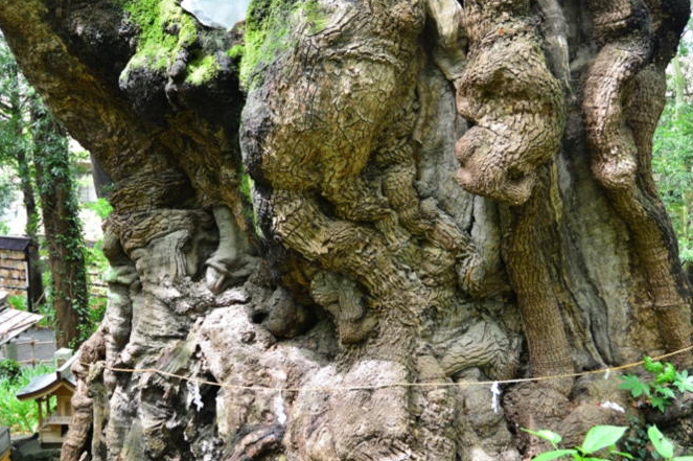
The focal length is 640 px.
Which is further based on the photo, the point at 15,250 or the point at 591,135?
the point at 15,250

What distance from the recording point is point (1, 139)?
9945 millimetres

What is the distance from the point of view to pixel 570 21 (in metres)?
4.73

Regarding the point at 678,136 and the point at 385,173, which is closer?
the point at 385,173

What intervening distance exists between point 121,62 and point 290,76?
188cm

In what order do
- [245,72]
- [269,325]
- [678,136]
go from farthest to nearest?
[678,136], [269,325], [245,72]

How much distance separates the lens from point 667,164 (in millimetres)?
10132

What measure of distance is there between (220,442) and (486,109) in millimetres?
3044

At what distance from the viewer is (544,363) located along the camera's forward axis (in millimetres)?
4470

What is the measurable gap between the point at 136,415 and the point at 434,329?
8.27 feet

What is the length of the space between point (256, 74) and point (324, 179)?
735mm

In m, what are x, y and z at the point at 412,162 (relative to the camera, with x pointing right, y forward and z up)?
(0.43, 4.28, 0.44)

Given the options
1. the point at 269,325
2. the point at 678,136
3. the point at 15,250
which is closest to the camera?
the point at 269,325

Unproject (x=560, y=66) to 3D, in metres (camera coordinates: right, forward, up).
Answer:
(1.33, 4.13, 1.01)

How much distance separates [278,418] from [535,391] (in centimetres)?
179

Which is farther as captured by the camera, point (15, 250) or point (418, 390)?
point (15, 250)

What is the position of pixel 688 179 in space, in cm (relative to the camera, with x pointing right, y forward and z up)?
(518, 1007, 76)

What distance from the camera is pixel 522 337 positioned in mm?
4611

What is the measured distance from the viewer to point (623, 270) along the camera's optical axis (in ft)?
15.7

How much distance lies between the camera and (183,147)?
5151mm

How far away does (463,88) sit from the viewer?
3986mm

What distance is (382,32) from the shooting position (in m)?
3.81

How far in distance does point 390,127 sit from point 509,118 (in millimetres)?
745
